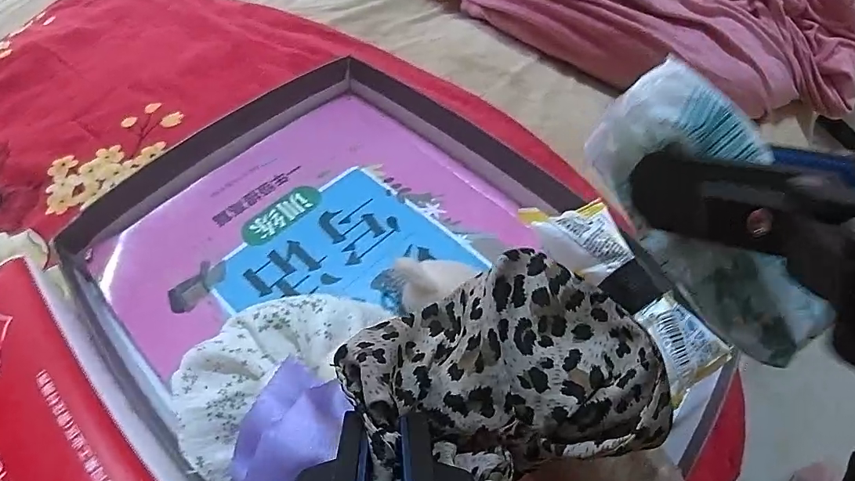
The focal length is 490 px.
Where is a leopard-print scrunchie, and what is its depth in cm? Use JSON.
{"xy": [529, 367], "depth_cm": 11.8}
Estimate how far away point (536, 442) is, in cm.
11.8
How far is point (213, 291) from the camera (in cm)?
23.6
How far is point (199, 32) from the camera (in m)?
0.370
